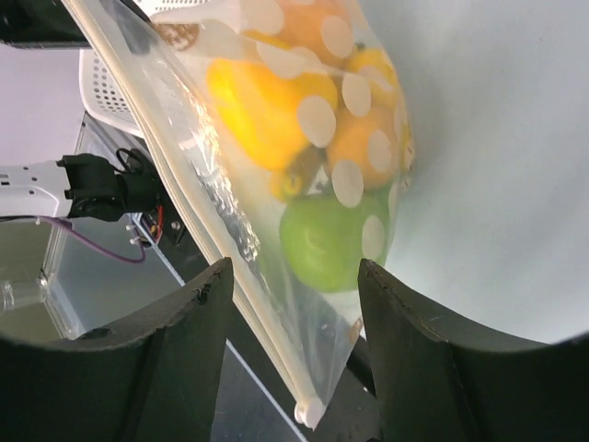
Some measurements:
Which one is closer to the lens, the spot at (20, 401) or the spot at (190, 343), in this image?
The spot at (20, 401)

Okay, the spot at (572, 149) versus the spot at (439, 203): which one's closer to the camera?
The spot at (572, 149)

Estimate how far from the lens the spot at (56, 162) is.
48.5 centimetres

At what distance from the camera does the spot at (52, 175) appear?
47.0 centimetres

